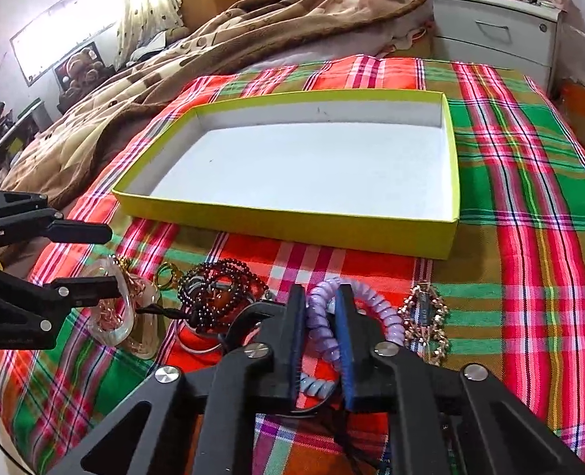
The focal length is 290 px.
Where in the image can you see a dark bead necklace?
[220, 286]

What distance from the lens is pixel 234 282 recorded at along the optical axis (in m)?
0.167

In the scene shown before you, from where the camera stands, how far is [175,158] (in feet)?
0.967

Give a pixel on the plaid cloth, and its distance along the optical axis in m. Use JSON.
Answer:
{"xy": [531, 235], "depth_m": 0.138}

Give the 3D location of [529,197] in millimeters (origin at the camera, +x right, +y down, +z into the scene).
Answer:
(167, -26, 154)

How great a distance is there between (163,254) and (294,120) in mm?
180

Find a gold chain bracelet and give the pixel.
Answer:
(427,319)

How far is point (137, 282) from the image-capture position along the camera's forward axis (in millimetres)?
173

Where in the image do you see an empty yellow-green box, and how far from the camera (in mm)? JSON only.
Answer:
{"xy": [272, 221], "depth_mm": 173}

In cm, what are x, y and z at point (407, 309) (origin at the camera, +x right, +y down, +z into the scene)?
(5.9, 3.8, 13.9)

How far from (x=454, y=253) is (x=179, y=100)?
496mm

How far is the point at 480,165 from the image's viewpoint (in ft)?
0.598

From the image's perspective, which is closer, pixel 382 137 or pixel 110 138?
pixel 382 137

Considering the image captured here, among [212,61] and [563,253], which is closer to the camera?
[563,253]

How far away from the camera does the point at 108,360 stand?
0.163m

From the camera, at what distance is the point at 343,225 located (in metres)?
0.153

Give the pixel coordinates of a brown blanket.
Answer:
(225,42)

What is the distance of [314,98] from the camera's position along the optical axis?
25.6 cm

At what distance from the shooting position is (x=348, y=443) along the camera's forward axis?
0.341ft

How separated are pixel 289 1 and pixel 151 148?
1249 millimetres

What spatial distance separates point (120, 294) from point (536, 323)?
248mm

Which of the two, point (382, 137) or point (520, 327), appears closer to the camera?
point (520, 327)

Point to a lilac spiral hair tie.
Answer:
(319,329)
